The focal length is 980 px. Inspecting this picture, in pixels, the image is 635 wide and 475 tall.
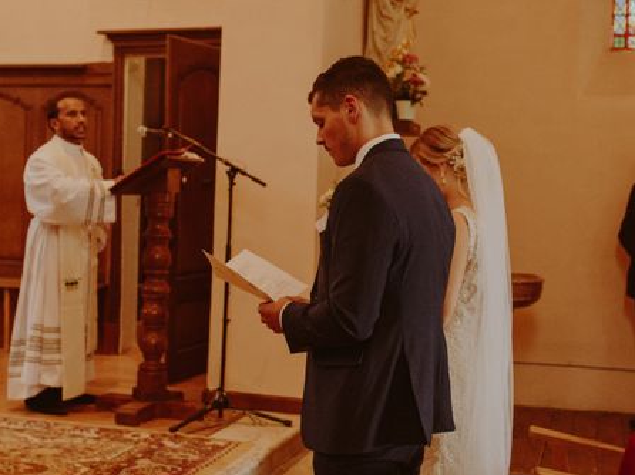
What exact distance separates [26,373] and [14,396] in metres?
0.15

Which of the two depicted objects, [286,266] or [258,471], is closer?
[258,471]

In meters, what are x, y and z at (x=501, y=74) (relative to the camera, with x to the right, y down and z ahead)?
(1.33, -1.18, 7.04)

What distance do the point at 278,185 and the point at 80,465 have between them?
193 cm

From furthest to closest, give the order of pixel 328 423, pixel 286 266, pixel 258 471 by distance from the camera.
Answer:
pixel 286 266 > pixel 258 471 > pixel 328 423

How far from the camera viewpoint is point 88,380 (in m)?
5.65

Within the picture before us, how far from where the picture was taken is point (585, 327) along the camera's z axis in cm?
694

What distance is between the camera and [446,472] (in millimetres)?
3338

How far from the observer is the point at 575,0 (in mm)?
6954

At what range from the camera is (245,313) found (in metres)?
5.57

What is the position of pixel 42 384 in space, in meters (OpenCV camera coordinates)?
(-1.43, 0.77, 5.19)

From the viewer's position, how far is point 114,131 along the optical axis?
7.23 metres

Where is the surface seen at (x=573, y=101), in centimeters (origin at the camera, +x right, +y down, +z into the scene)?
(183, -97, 693)

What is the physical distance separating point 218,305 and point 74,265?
32.2 inches

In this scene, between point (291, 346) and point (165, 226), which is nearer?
point (291, 346)

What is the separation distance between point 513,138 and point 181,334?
2758 mm

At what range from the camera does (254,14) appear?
552 centimetres

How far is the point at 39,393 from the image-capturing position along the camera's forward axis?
5.23 metres

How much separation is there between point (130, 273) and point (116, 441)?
111 inches

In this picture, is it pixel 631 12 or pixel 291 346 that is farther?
pixel 631 12

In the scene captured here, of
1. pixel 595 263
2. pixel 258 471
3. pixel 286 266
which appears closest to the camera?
pixel 258 471

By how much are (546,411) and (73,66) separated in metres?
4.28

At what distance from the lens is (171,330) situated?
19.6ft
